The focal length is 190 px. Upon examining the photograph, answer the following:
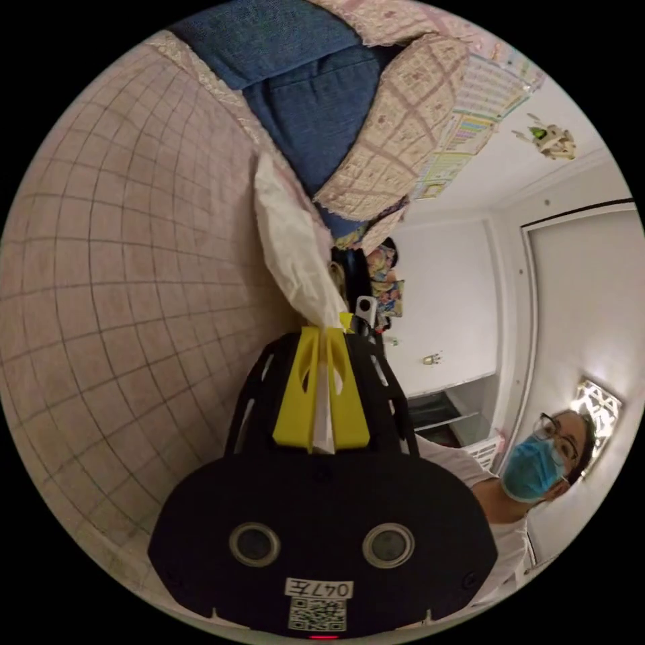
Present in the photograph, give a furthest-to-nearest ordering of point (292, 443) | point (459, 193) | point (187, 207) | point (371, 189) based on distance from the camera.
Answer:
1. point (459, 193)
2. point (371, 189)
3. point (187, 207)
4. point (292, 443)

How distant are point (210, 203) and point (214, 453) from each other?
0.598 feet

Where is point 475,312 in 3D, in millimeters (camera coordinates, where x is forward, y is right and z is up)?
(2576, 2544, 256)

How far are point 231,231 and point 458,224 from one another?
11.307 feet

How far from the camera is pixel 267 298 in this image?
0.201 meters

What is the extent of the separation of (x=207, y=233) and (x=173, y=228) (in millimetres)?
35

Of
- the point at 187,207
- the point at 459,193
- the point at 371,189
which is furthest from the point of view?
the point at 459,193

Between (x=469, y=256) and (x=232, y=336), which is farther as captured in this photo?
(x=469, y=256)

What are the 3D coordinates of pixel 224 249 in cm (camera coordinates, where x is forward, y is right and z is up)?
(13.5, -8.2, 6.4)

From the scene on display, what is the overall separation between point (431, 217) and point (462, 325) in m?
1.799

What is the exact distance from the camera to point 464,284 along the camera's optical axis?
8.223ft

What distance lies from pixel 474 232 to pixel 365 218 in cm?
276.3

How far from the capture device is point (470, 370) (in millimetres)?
2810

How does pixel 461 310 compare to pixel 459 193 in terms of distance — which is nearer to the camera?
pixel 459 193

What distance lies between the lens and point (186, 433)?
0.252ft

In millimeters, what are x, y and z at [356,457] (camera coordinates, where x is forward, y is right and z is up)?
(50, 10, -40)

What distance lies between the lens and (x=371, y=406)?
73 millimetres

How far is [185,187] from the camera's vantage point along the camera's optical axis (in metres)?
0.088

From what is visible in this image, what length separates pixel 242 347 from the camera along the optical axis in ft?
0.481

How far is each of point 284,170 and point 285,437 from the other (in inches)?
18.92

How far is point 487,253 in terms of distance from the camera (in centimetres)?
230.8

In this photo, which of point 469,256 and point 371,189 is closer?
point 371,189

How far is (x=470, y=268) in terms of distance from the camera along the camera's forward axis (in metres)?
2.428
